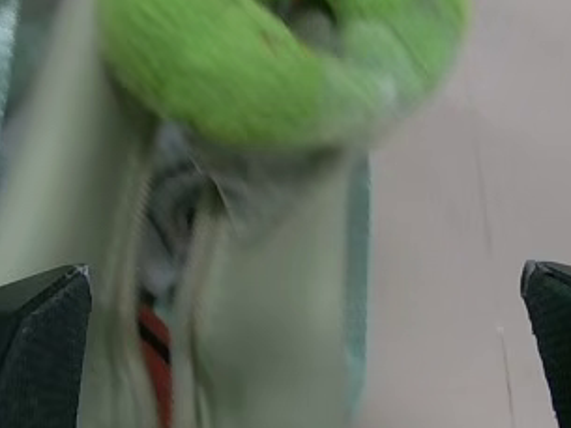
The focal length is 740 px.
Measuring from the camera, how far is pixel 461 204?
1.235 feet

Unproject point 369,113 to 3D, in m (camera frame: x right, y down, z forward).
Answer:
(0.013, -0.016, 0.120)

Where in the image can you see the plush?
(276, 19)

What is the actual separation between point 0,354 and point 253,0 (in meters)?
0.077

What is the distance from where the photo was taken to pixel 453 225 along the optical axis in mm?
367

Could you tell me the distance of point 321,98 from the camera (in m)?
0.116

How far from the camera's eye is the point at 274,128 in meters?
0.116

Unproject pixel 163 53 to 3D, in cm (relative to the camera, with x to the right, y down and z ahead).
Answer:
(-1.9, -2.6, 11.7)

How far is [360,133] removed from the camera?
0.398ft

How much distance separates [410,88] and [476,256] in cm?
25.4

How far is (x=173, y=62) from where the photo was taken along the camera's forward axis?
11.6cm

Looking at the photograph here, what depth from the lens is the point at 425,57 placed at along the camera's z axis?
0.422ft

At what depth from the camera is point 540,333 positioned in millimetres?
106
